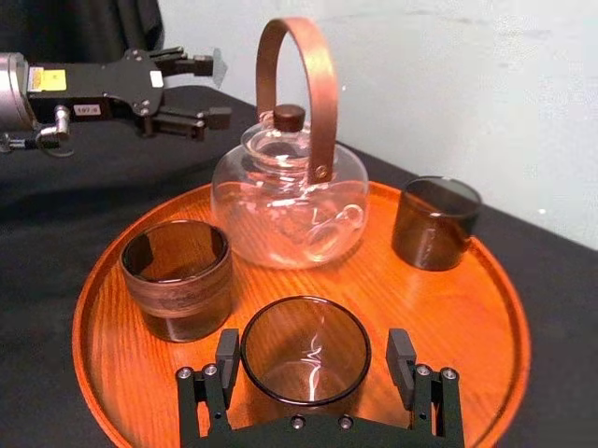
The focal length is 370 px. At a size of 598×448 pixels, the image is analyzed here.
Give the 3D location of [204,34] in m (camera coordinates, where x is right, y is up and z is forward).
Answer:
(-0.200, 0.404, 0.754)

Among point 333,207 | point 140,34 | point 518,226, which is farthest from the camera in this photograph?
point 140,34

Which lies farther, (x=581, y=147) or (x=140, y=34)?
(x=140, y=34)

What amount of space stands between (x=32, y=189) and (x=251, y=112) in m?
0.368

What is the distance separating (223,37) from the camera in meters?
0.708

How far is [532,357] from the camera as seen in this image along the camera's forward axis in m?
0.254

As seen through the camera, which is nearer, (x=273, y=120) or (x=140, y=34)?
(x=273, y=120)

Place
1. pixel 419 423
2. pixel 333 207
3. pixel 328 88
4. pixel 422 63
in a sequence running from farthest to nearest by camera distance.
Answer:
pixel 422 63 > pixel 333 207 > pixel 328 88 > pixel 419 423

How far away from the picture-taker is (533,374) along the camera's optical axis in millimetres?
244

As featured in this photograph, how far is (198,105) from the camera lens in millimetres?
700

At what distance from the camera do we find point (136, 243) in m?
0.255

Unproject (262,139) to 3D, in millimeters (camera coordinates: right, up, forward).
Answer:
(-32, 75, 305)

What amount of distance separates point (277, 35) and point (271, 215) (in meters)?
0.137

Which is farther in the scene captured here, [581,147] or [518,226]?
[518,226]

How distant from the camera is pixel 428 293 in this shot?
300 millimetres

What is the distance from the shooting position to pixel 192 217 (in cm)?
37.9

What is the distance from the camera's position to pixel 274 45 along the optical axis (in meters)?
0.294

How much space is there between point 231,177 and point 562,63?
1.027ft

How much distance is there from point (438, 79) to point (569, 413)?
13.65 inches

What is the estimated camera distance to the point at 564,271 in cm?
32.9

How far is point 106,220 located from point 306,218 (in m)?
0.230

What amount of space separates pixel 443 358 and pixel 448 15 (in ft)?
1.143

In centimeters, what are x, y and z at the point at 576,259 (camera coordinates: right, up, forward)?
(25.9, -2.8, 34.3)
